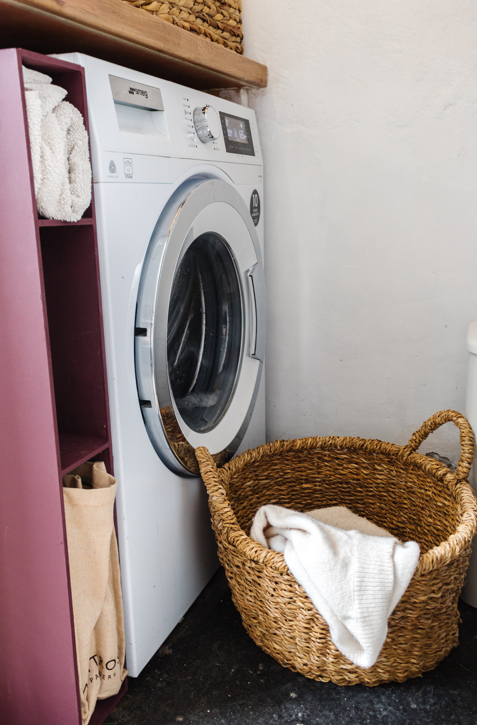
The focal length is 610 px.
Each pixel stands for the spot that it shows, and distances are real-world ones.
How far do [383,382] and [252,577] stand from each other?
2.43 feet

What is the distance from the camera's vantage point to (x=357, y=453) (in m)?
1.61

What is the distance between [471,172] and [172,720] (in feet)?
4.60

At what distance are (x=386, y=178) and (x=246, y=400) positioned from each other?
684mm

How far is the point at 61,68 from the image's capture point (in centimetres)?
94

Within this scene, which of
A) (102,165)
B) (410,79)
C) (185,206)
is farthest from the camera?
(410,79)

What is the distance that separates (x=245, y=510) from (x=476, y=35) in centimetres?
128

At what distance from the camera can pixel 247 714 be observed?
118 cm

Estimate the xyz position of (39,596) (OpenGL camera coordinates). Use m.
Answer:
(-0.34, -0.40, -1.04)

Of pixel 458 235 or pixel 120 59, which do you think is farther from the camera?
pixel 458 235

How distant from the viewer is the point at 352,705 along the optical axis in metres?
1.20

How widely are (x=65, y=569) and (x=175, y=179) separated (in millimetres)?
746

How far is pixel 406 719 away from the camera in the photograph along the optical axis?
3.81 ft

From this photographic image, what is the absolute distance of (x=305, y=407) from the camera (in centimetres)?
184

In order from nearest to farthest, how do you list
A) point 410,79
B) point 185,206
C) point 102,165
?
1. point 102,165
2. point 185,206
3. point 410,79

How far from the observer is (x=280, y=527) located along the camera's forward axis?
4.20 ft

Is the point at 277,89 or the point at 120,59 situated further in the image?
the point at 277,89

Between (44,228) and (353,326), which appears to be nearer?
(44,228)

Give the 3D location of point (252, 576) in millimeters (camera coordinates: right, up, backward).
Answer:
(28, -427, -1220)

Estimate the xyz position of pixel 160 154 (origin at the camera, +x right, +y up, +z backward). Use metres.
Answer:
(-0.15, 0.39, -1.16)

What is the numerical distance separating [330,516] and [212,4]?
1.26 m

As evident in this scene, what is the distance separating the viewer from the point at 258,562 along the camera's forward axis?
1170 millimetres

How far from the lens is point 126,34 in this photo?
106 centimetres
